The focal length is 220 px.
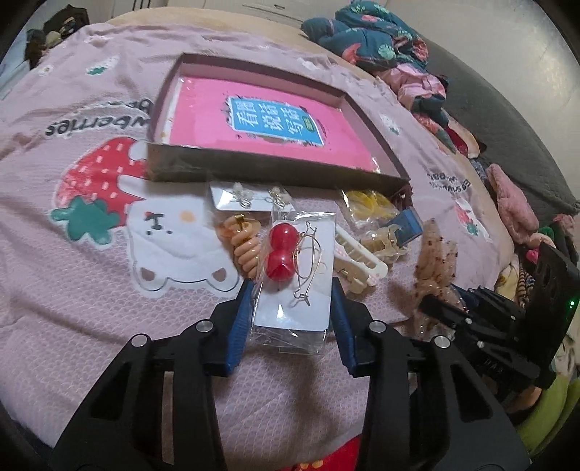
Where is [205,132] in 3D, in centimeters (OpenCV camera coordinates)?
(-8.7, -10.2, 20.3)

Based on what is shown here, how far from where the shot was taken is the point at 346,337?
7.6 centimetres

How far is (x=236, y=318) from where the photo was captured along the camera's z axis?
0.271ft

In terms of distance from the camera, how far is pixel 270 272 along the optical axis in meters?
0.11

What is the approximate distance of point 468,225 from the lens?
37.1 centimetres

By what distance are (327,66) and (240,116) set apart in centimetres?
49.3

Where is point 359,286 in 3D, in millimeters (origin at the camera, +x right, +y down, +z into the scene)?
(53, 43, 162)

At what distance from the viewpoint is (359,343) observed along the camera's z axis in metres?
0.07

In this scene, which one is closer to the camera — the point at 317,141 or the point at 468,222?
the point at 317,141

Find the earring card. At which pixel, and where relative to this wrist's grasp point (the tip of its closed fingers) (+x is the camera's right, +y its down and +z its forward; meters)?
(295, 286), offset (0.003, -0.007, -0.018)

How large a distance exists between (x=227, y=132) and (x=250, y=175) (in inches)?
3.06

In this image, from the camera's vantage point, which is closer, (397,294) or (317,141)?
(397,294)

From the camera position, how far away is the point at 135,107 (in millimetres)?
173

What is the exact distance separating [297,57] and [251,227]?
0.56 meters

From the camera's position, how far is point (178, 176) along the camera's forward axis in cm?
15.7

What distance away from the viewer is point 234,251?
14.1 centimetres

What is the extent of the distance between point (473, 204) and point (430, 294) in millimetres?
477

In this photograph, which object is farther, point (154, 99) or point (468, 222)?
point (468, 222)
